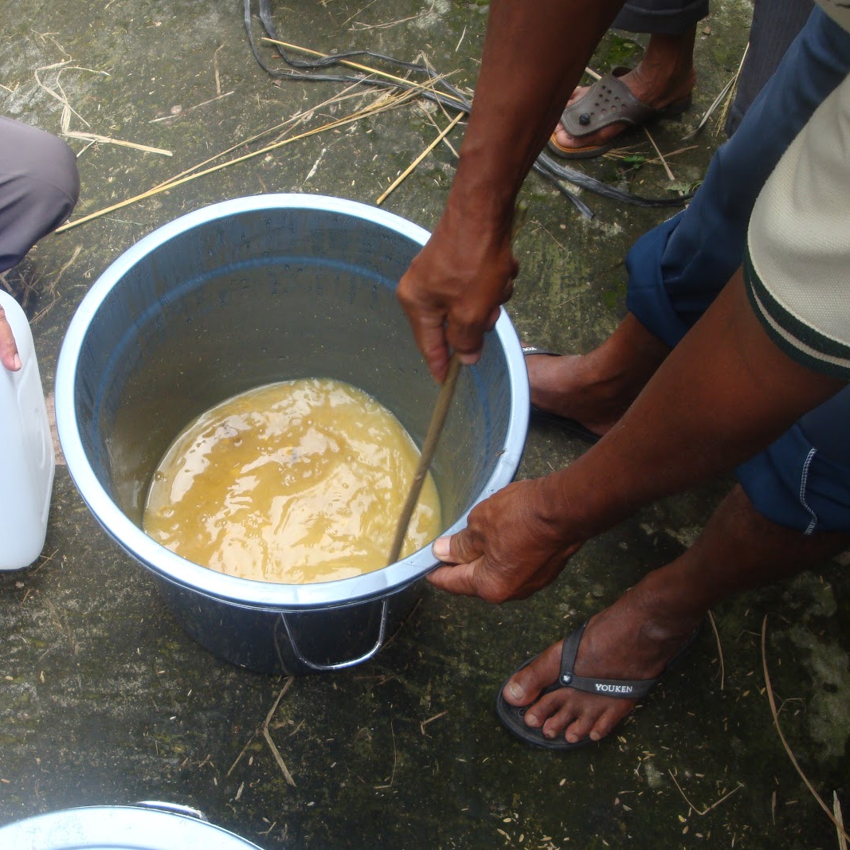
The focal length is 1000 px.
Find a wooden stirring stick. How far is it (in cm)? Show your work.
Location: (428, 454)
Edge pixels: (392, 561), (456, 354)
Size in the image = sqrt((456 - 392)**2 + (561 - 354)**2) = 217 px
Physical size ~ 20.1 cm
Depth = focal length * physical size / size in the image = 1000 * 20.1 / 217 = 92.6 cm
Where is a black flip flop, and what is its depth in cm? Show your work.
Location: (579, 684)
Edge pixels: (503, 722), (702, 631)
Size in the image = sqrt((702 - 503)**2 + (722 - 631)**2) = 219 px
Physical size ~ 24.3 cm
Depth = focal length * physical size / size in the image = 1000 * 24.3 / 219 = 111.0 cm
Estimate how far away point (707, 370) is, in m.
0.65
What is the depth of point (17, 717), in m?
1.15
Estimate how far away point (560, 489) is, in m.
0.80
